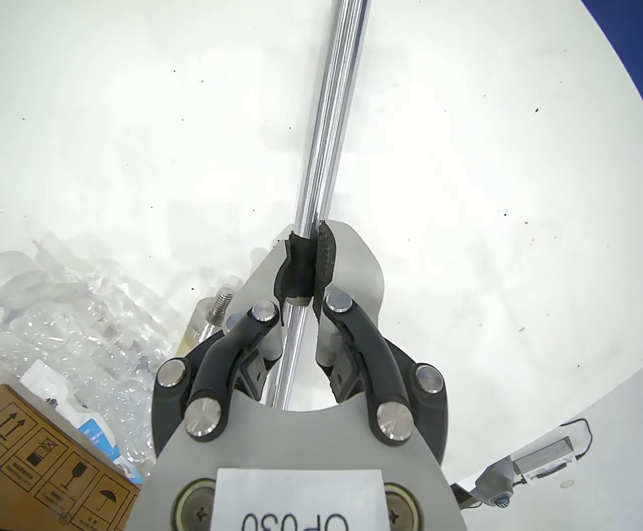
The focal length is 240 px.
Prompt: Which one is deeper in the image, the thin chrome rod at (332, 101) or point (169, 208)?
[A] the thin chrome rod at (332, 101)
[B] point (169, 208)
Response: B

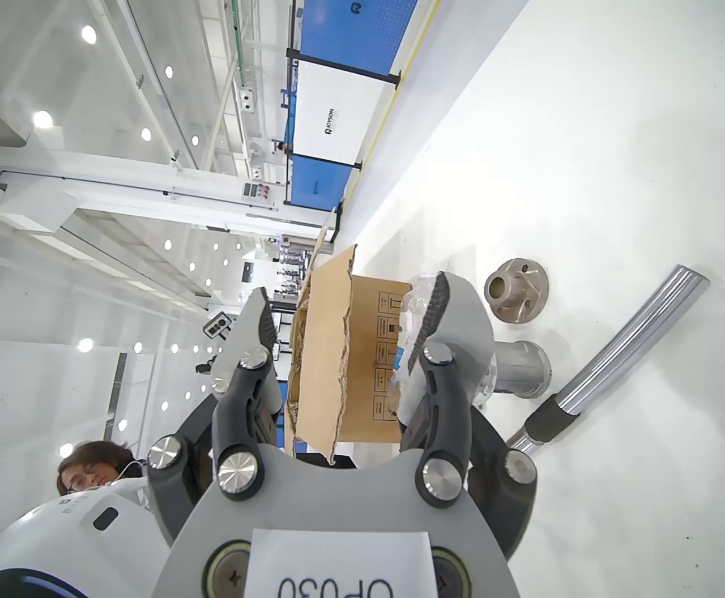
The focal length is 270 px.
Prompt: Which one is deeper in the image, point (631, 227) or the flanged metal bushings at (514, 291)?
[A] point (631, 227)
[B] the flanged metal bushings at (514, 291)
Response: B

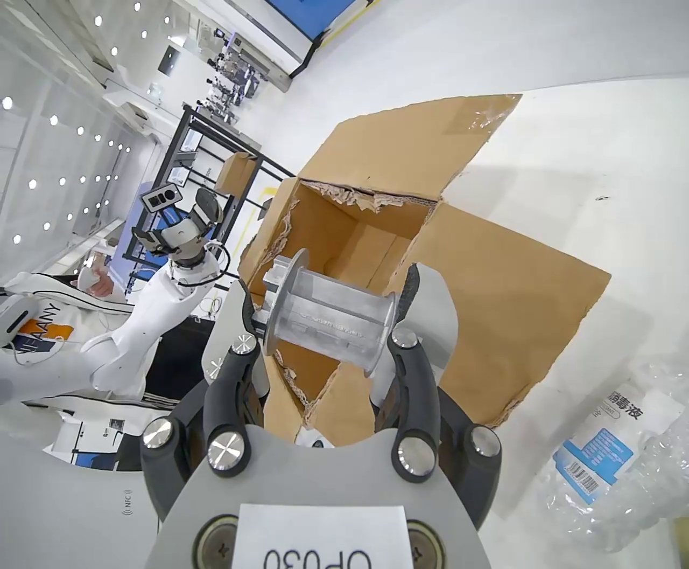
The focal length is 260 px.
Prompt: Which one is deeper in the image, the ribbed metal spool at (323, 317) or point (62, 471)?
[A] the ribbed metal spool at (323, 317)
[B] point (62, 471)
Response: B

